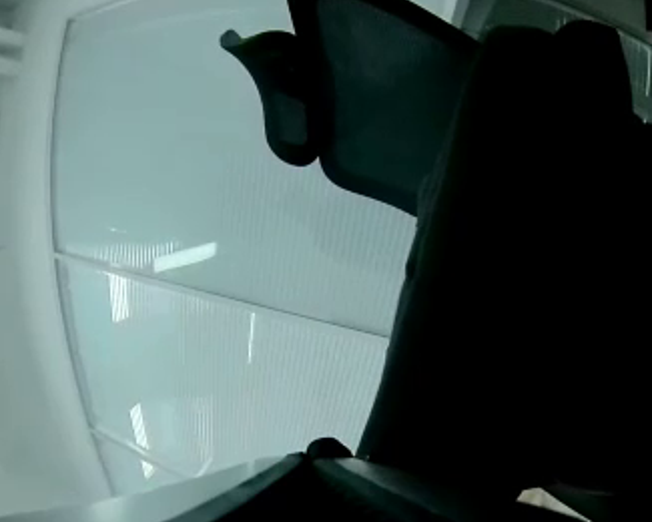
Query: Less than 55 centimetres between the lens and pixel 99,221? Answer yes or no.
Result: no
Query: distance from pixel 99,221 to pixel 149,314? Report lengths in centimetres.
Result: 48.4 centimetres
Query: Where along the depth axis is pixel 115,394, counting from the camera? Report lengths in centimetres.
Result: 138.1 centimetres
